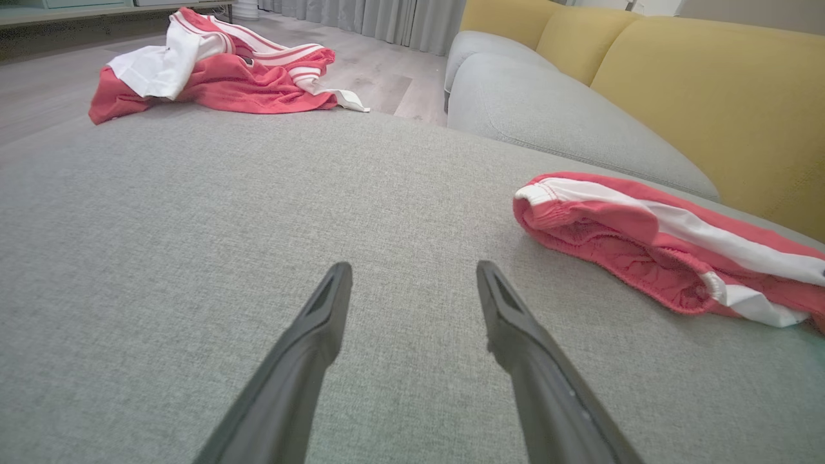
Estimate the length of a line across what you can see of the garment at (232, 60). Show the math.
Actual size ~ 24.7 cm
Edge pixels: (104, 67), (334, 56)
Size in the image = sqrt((334 - 104)**2 + (67 - 56)**2) = 230 px
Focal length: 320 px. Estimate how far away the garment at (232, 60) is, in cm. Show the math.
Distance from the camera = focal length * actual size / size in the image = 320 * 24.7 / 230 = 34.4 cm
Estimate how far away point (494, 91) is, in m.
0.820
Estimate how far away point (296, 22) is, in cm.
307.4
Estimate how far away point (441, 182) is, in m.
0.286
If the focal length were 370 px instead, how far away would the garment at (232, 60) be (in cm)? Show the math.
Distance from the camera = focal length * actual size / size in the image = 370 * 24.7 / 230 = 39.7 cm
